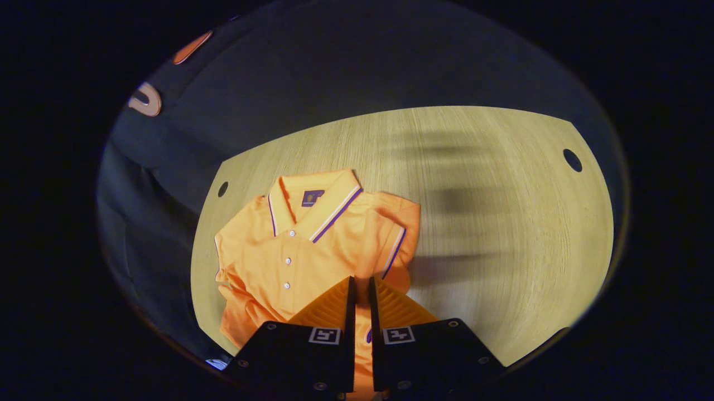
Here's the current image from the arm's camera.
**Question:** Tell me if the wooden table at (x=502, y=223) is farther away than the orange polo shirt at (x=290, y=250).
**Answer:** no

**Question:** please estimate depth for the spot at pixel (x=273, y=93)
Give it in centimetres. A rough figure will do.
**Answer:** about 24 centimetres

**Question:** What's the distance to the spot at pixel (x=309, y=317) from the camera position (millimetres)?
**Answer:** about 78 millimetres

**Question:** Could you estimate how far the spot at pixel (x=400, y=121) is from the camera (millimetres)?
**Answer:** about 277 millimetres

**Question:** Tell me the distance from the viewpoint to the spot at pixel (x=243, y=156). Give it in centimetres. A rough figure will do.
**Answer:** about 44 centimetres

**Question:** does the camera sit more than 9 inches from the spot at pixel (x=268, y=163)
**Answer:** yes

